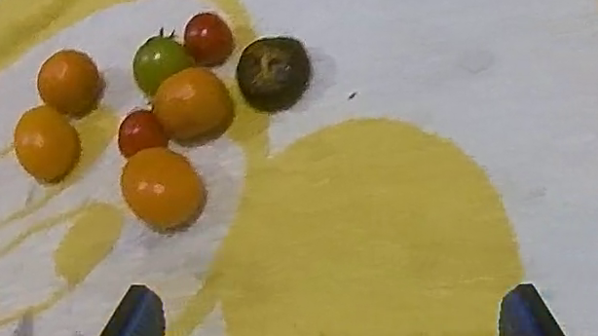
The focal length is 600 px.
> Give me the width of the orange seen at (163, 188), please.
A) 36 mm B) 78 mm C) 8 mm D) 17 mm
A)
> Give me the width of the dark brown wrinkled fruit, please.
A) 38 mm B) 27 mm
A)
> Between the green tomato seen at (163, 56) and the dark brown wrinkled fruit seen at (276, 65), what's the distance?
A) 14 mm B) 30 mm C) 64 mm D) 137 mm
C)
